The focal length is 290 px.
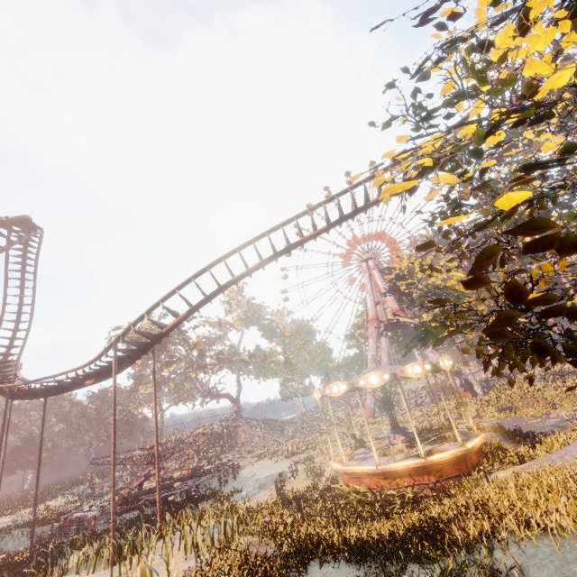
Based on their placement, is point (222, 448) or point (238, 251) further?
point (222, 448)

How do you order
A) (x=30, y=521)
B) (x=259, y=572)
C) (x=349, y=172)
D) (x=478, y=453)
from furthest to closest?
(x=349, y=172) > (x=30, y=521) > (x=478, y=453) > (x=259, y=572)

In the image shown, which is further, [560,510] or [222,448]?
[222,448]

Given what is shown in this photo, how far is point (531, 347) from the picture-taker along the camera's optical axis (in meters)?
2.14

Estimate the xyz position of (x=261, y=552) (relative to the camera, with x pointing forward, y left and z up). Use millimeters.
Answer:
(8656, 825, -7912)

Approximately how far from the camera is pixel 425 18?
2.55 metres

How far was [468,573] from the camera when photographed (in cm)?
514

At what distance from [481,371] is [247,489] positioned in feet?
224

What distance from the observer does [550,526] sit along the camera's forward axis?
18.1 ft

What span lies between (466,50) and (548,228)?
1480 mm

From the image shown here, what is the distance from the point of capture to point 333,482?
17281 millimetres

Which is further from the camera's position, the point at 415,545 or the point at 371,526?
the point at 371,526

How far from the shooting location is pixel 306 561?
25.3 feet

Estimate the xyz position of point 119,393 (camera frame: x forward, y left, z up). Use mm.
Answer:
(71688, 42004, -26099)

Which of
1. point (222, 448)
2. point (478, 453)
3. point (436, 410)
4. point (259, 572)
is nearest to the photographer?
point (259, 572)

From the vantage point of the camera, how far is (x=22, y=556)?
53.7 ft

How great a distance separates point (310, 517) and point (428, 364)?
8820 millimetres

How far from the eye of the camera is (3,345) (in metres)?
26.7

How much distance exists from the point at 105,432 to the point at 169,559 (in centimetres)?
7701

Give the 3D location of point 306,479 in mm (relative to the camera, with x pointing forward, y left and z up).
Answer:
(19281, -1175, -12744)

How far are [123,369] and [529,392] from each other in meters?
35.9

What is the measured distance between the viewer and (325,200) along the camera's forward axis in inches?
642

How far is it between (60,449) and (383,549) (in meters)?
89.2
